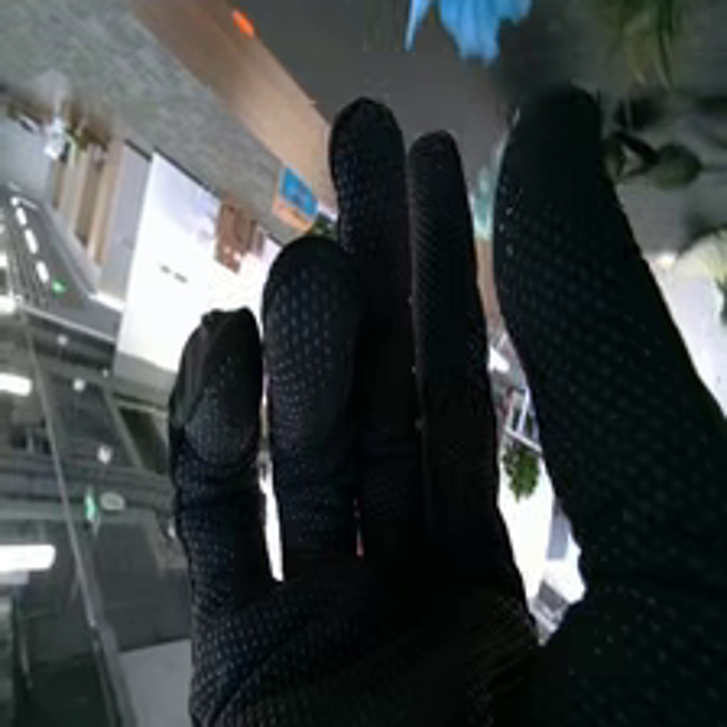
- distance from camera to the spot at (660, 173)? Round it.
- 14 cm
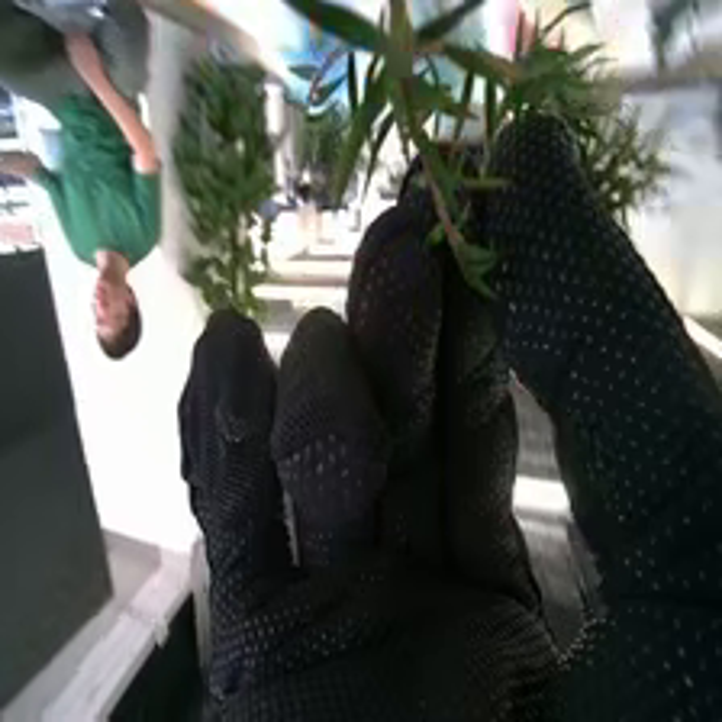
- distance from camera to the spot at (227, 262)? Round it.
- 285 cm
